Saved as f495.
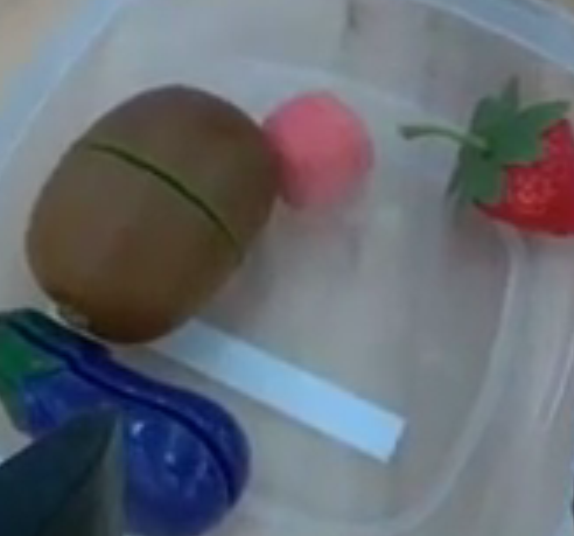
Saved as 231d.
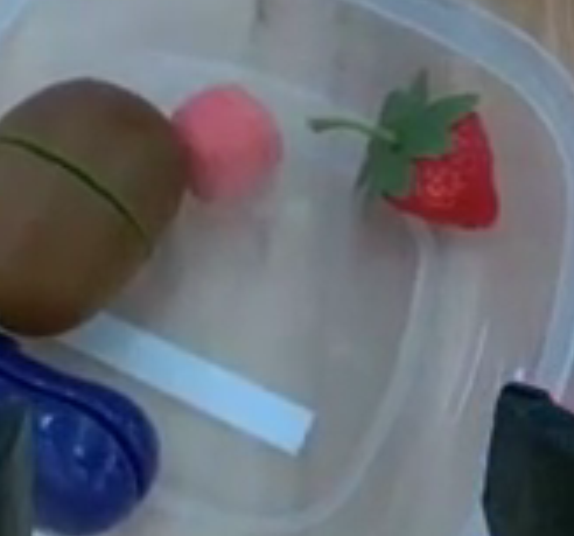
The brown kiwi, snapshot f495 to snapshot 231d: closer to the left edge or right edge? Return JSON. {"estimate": "left edge"}
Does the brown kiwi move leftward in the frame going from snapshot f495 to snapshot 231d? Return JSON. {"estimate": "yes"}
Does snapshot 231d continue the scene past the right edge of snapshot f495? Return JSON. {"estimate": "yes"}
